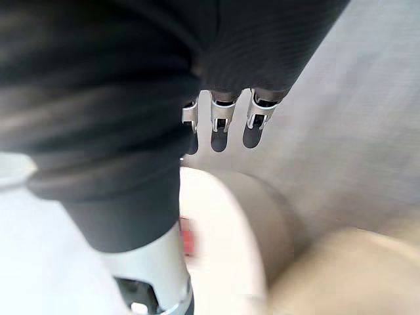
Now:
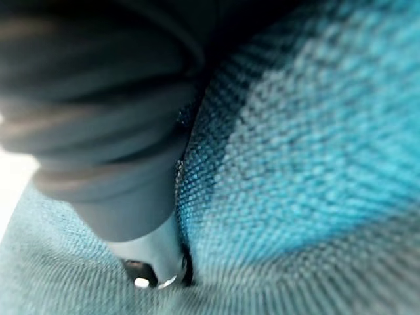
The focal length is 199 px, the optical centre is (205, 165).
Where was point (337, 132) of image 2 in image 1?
out of view
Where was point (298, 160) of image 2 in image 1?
out of view
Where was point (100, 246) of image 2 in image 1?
out of view
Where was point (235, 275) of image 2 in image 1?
out of view
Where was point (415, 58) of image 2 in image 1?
out of view
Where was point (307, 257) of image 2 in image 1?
out of view
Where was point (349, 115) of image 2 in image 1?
out of view
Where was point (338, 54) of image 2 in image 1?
out of view
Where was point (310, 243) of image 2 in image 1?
out of view
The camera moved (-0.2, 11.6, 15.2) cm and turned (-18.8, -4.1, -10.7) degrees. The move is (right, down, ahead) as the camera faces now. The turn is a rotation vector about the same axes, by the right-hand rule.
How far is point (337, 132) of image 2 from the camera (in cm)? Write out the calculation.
Same point in image 1: out of view, so can't triangulate
Estimated depth: about 4.6 cm
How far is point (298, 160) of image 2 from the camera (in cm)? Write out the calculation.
Same point in image 1: out of view, so can't triangulate
Estimated depth: about 5.1 cm
